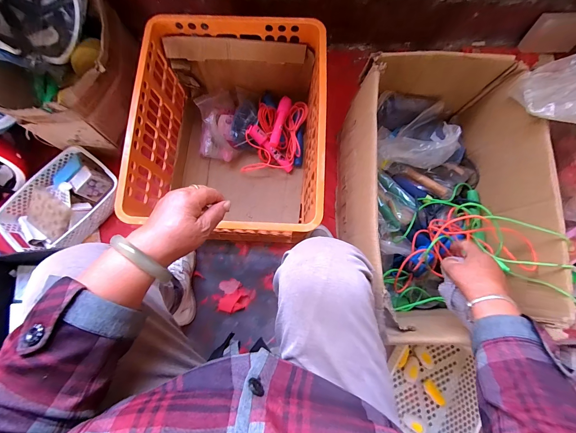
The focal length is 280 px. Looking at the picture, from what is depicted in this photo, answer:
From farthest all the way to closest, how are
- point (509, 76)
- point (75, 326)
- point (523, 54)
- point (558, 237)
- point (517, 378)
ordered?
point (523, 54) > point (509, 76) > point (558, 237) > point (517, 378) > point (75, 326)

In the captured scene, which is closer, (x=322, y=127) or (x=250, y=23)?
(x=322, y=127)

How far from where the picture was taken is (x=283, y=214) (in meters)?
0.788

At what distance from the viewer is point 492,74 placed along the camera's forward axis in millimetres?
602

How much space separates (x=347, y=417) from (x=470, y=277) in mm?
302

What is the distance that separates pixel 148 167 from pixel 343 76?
64.8cm

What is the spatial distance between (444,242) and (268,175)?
1.560ft

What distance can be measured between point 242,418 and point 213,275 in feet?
1.942

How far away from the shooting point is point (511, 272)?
56.8 centimetres

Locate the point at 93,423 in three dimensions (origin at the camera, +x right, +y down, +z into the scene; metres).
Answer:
(-0.150, 0.158, 0.214)

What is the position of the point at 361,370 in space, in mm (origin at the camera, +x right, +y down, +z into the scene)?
(82, 172, 321)

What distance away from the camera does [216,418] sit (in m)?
0.225

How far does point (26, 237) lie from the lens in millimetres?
733

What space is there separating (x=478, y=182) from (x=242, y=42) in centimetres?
66.2

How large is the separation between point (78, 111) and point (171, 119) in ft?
0.657

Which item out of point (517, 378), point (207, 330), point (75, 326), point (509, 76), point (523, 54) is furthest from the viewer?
point (523, 54)

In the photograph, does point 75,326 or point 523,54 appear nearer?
point 75,326

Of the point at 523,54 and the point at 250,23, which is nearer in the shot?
the point at 250,23

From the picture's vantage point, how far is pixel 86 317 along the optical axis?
10.09 inches

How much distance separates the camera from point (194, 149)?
827mm

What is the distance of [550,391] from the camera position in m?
0.303

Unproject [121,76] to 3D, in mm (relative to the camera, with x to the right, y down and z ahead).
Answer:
(-430, -360, 693)

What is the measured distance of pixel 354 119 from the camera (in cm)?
62.4
